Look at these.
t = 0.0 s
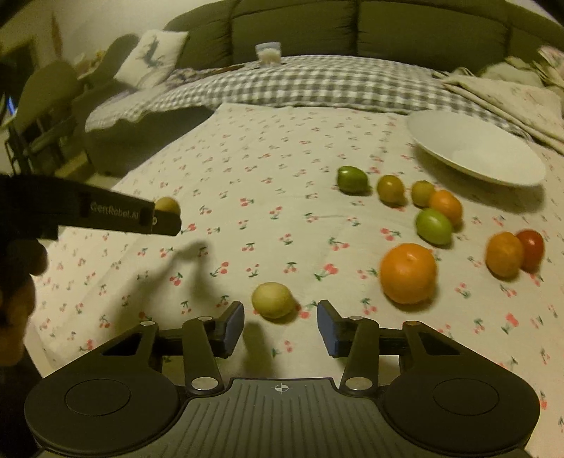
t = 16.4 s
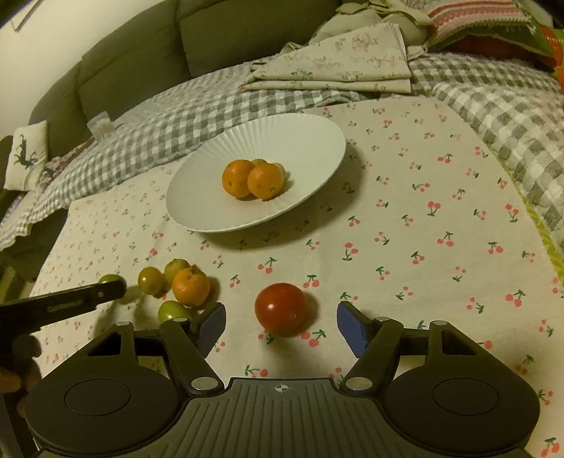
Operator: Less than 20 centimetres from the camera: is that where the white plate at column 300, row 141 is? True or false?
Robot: false
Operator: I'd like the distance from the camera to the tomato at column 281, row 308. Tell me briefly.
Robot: I'd estimate 17.2 centimetres.
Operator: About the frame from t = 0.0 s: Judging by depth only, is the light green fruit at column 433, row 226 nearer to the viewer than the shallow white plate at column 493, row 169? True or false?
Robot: true
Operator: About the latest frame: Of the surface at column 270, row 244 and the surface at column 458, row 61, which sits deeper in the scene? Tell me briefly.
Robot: That would be the surface at column 458, row 61.
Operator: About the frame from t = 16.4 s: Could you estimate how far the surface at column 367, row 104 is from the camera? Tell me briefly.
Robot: Depth: 33.2 centimetres.
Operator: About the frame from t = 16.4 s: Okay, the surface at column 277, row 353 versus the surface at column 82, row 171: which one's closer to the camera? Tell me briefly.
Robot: I'd say the surface at column 277, row 353.
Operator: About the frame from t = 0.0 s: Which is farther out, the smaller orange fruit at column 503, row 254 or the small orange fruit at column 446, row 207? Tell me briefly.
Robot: That would be the small orange fruit.
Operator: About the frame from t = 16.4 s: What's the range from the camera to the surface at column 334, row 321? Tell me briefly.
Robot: 18.1 centimetres or so.
